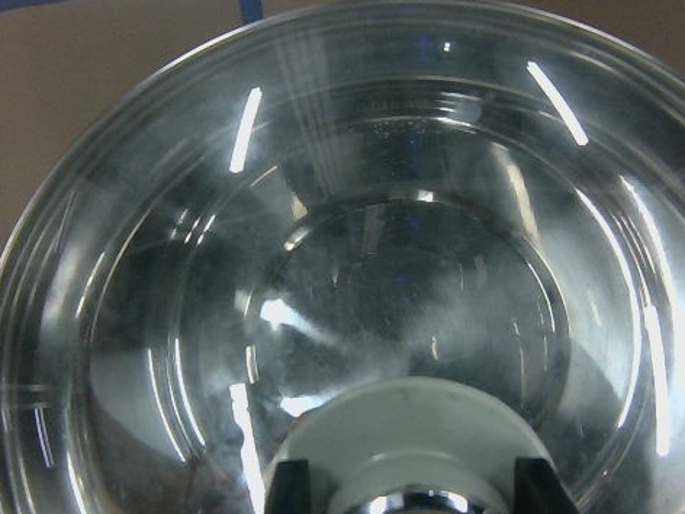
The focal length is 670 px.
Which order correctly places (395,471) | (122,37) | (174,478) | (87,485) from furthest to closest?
1. (122,37)
2. (174,478)
3. (87,485)
4. (395,471)

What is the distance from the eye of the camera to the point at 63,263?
0.199 m

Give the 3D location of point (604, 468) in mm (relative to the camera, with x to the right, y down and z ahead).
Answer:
(103, 83, 261)

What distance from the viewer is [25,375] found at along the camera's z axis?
0.203m

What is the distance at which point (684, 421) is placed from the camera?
237 mm

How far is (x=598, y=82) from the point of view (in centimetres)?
19.7

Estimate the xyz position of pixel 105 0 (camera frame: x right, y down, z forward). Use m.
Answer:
(-0.109, -0.118, 0.309)

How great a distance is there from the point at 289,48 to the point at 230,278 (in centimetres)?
10.1

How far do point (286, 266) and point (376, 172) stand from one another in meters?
0.054

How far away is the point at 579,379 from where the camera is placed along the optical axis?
0.887 feet

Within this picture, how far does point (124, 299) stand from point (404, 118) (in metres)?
0.116

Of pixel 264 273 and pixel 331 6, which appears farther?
pixel 264 273

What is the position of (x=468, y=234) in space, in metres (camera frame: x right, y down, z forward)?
(0.051, -0.009, 0.271)

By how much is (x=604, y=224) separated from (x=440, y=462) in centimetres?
12.9

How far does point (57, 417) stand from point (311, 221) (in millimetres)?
116

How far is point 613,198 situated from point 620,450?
9.9 cm

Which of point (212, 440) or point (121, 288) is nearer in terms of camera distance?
point (121, 288)

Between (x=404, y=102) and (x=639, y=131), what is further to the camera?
(x=404, y=102)

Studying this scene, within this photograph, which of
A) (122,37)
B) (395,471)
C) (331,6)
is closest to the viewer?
(395,471)

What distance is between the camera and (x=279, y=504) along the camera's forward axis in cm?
13.5

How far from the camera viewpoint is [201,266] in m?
0.260

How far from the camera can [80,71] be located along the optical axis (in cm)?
31.6

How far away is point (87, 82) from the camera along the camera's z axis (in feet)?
1.039
